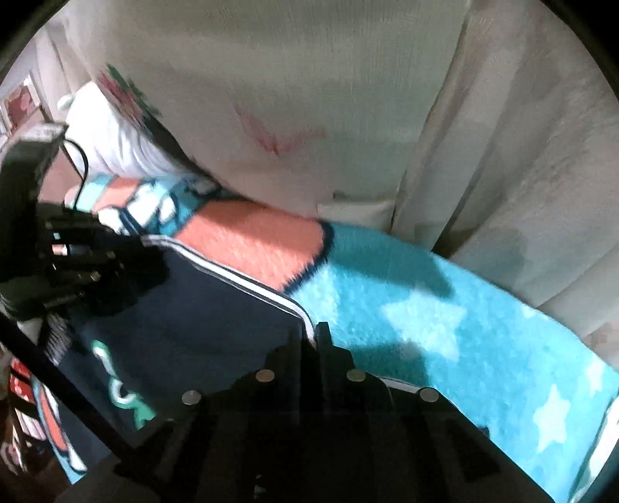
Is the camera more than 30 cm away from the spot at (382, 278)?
no
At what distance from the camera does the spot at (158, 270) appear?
17.6 cm
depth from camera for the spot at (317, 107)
8.9 cm
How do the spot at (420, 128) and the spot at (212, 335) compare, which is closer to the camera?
the spot at (420, 128)
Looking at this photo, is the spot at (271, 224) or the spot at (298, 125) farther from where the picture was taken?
the spot at (271, 224)
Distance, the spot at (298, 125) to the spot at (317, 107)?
1.6 cm
